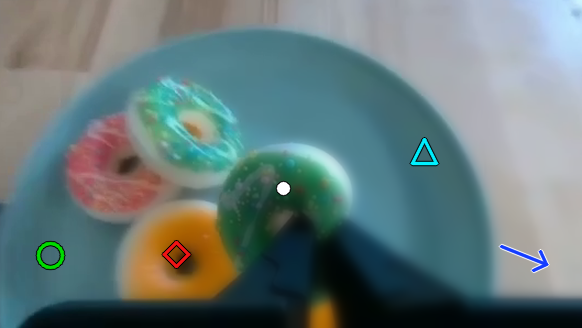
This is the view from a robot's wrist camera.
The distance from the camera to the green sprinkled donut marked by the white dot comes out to 0.094 meters.
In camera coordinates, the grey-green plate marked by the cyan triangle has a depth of 0.160 meters.
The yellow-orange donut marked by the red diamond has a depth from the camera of 0.124 meters.
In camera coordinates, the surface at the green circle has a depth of 0.132 meters.
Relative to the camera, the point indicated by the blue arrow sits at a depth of 0.146 meters.
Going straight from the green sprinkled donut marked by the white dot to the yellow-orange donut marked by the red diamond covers 0.054 meters.
